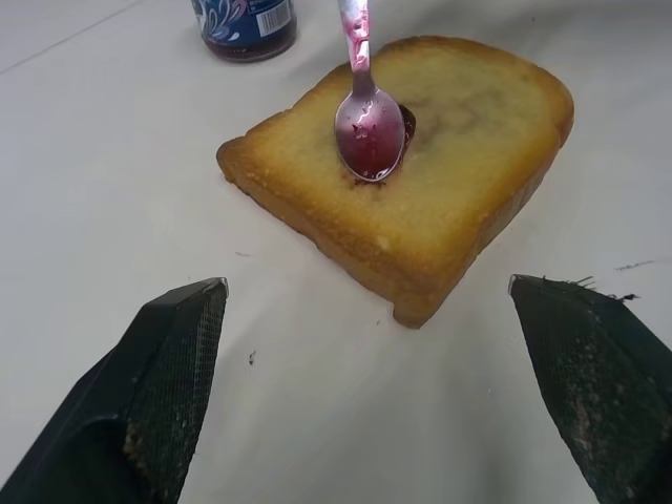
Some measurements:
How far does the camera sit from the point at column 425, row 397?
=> 128 mm from the camera.
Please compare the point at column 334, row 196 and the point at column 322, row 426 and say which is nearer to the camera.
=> The point at column 322, row 426 is closer to the camera.
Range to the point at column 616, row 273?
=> I'd say 148 mm.
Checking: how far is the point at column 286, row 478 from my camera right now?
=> Its depth is about 119 mm.
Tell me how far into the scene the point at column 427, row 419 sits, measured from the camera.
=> 124 mm.
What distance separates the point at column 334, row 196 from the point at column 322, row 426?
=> Roughly 78 mm.
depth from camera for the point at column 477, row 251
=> Maybe 148 mm.
